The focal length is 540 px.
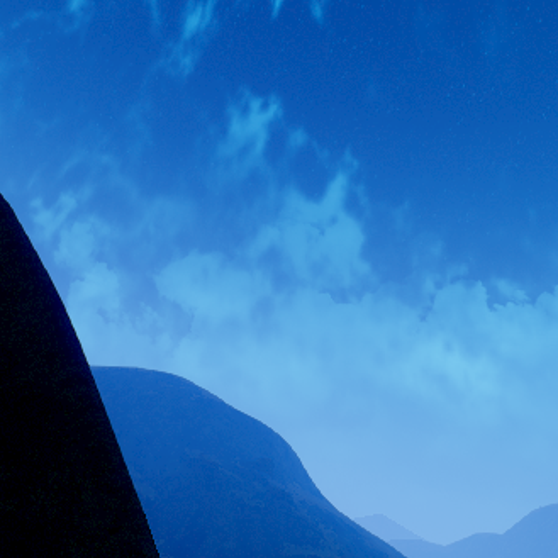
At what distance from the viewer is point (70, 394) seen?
11.7 meters

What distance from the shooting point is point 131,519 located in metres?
10.9

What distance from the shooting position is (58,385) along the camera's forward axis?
11659 millimetres

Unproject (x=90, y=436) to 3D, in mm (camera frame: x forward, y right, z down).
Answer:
(11376, -3832, 3047)

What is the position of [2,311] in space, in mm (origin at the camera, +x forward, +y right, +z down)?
(11775, -6126, 656)

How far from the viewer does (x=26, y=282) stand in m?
12.7

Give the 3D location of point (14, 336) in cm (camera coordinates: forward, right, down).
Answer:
(1172, -578, 118)

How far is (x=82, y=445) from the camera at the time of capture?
36.1 feet

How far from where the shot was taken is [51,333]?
496 inches

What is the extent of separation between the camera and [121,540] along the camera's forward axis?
10.2 m

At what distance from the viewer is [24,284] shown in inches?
497

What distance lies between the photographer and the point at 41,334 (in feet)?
40.4
